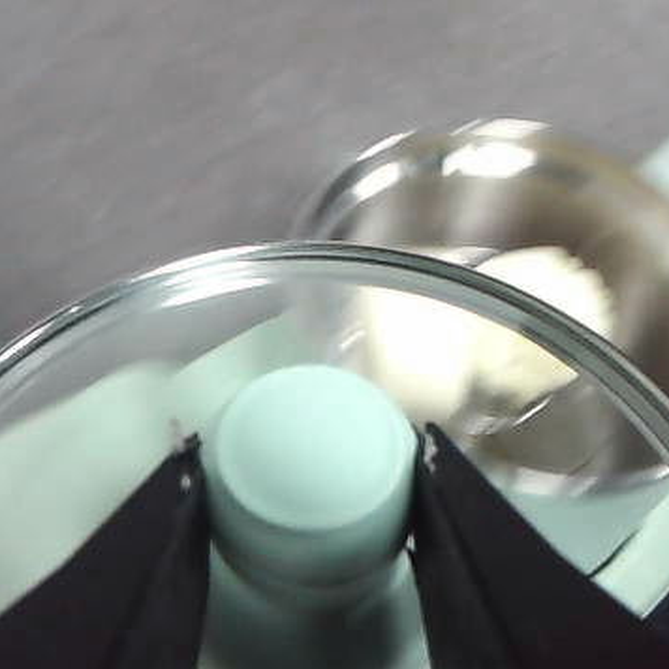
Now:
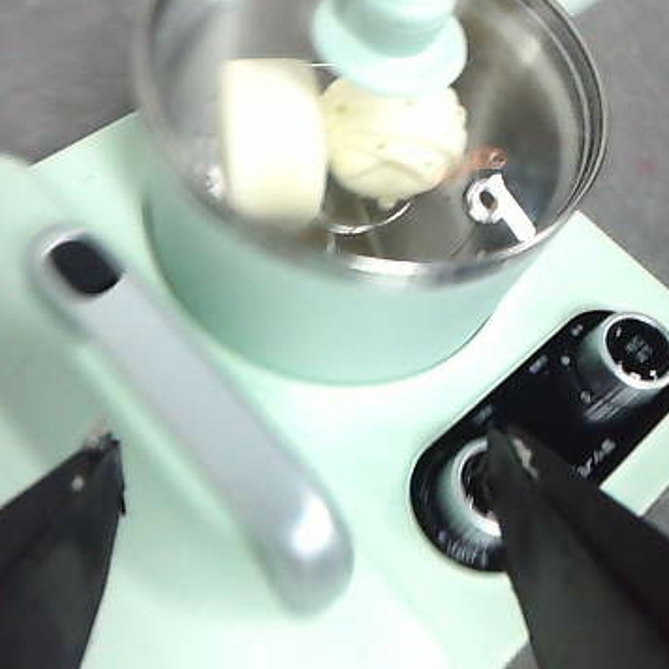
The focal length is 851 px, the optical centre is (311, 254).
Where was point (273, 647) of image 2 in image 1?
out of view
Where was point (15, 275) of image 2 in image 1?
hidden
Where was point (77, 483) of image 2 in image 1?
on the gripper
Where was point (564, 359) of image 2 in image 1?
out of view
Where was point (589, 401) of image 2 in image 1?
out of view
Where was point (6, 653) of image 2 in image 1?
on the gripper
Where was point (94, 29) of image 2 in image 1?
[223, 224]
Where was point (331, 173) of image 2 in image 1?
[478, 370]
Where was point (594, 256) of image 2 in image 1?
out of view
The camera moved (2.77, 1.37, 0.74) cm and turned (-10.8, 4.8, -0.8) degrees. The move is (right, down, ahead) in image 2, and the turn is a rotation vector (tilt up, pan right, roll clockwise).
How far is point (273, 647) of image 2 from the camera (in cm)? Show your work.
Same point in image 1: out of view, so can't triangulate
Estimated depth ~ 24.4 cm
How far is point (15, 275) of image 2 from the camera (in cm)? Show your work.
Same point in image 1: hidden, so can't triangulate
Estimated depth ~ 29.0 cm
